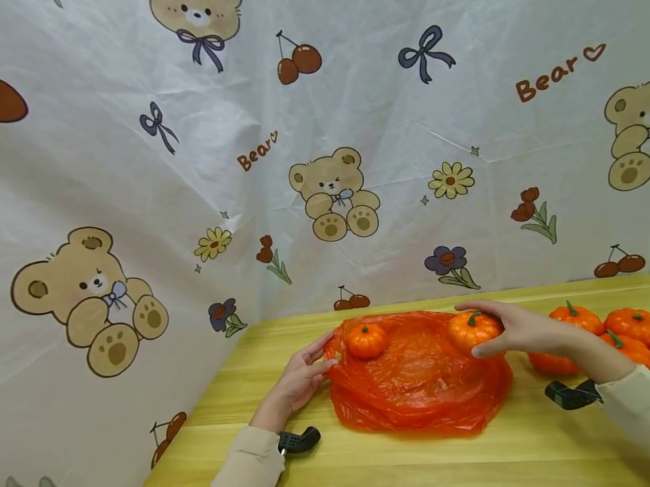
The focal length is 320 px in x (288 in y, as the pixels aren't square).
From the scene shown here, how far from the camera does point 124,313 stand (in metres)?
0.518

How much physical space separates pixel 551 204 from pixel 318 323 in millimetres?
610

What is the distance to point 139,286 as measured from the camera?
564 millimetres

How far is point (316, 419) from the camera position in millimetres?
543

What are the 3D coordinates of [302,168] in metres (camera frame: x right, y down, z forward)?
(-0.045, -0.176, 0.684)

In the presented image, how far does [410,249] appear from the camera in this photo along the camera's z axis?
71.3 cm

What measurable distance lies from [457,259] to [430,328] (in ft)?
0.604

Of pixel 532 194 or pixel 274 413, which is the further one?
pixel 532 194

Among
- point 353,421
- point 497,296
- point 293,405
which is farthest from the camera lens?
point 497,296

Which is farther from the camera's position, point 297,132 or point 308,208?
point 308,208

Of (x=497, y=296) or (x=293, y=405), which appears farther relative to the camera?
(x=497, y=296)

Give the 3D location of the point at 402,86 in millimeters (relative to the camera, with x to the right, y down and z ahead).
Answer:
(147, -330, 587)

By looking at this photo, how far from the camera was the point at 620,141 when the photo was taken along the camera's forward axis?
1.737 ft

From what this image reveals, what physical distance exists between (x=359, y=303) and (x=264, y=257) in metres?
0.280

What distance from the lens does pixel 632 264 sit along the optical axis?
0.624m

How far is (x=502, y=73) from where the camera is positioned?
0.521 m

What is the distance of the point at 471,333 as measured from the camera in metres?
0.443

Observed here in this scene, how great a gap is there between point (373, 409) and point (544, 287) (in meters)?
0.491

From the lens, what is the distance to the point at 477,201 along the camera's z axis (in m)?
0.631

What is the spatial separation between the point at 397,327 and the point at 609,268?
495 millimetres

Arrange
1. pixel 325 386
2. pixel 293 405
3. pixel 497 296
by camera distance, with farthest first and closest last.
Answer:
1. pixel 497 296
2. pixel 325 386
3. pixel 293 405

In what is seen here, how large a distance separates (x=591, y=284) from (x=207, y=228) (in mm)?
826

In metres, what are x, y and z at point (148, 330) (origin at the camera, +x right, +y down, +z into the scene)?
(-0.286, 0.159, 0.558)
